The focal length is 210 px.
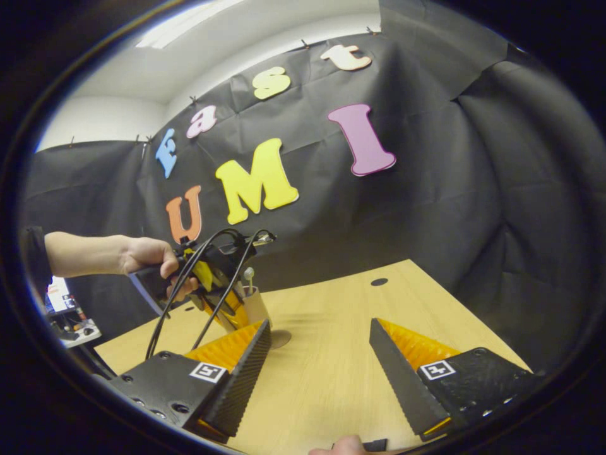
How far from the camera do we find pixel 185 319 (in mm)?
648

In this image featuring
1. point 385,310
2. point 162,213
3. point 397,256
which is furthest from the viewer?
point 162,213

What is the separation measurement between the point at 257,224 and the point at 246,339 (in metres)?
0.686

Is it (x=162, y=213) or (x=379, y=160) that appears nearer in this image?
(x=379, y=160)

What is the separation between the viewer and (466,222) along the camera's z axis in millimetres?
502

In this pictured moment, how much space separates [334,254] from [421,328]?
449mm

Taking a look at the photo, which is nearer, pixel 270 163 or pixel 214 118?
pixel 270 163

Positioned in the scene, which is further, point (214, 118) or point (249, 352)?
point (214, 118)

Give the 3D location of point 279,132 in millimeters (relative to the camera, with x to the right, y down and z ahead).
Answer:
(-102, -440, 744)

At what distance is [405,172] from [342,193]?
0.225 metres

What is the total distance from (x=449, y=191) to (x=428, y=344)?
62.7cm

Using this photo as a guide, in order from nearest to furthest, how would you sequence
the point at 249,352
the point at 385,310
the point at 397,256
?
the point at 249,352
the point at 385,310
the point at 397,256

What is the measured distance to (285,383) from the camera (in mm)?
227

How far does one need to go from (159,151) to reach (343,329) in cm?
162.0

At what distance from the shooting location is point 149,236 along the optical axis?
1115mm

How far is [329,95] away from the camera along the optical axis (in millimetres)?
652

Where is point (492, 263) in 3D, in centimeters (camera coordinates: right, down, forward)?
(66.8, 14.0, 47.2)

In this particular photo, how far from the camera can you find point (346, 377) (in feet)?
0.686

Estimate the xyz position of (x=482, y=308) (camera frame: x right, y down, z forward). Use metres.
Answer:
(0.693, 0.355, 0.489)

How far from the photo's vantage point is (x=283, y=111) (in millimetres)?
744

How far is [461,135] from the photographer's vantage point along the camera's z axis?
1.516 ft

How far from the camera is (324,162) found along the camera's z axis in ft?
2.160

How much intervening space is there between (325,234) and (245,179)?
424mm
